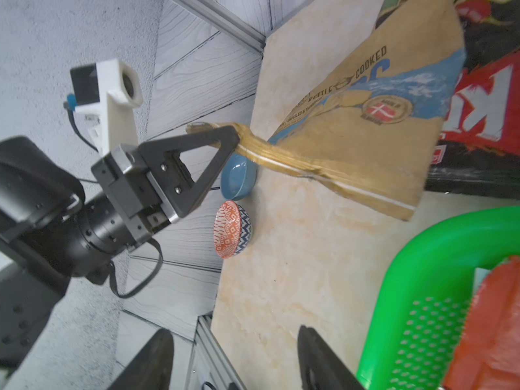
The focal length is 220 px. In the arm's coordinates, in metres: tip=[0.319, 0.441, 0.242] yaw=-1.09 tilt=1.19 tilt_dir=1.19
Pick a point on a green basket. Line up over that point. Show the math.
Green basket: pixel (435, 256)
Where the gripper would land: (388, 315)
Error right in the picture ~ 0.035 m
Error up in the picture ~ 0.036 m
Picture right, in the arm's axes = (cos(yaw), sin(yaw)) = (cos(-1.09), sin(-1.09)) = (0.462, -0.887)
Picture up, in the arm's axes = (-sin(yaw), cos(yaw)) = (0.887, 0.462)
Move = error right * picture right + error up * picture up = 0.035 * (0.462, -0.887) + 0.036 * (0.887, 0.462) = (0.048, -0.014) m
Target = tip + move = (0.319, 0.441) + (0.048, -0.014) = (0.367, 0.427) m
Distance to move = sqrt(0.048**2 + (-0.014)**2) = 0.050 m
Already lined up (within 0.02 m)? 0.050 >= 0.02, so no
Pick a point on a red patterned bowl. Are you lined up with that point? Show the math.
Red patterned bowl: pixel (231, 230)
Where the gripper would land: (388, 315)
Error right in the picture ~ -0.309 m
Error up in the picture ~ 0.123 m
Picture right, in the arm's axes = (cos(yaw), sin(yaw)) = (cos(-1.09), sin(-1.09)) = (0.462, -0.887)
Picture up, in the arm's axes = (-sin(yaw), cos(yaw)) = (0.887, 0.462)
Move = error right * picture right + error up * picture up = -0.309 * (0.462, -0.887) + 0.123 * (0.887, 0.462) = (-0.034, 0.331) m
Target = tip + move = (0.319, 0.441) + (-0.034, 0.331) = (0.285, 0.772) m
Distance to move = sqrt((-0.034)**2 + 0.331**2) = 0.333 m
Lined up (within 0.02 m)? 0.333 >= 0.02, so no
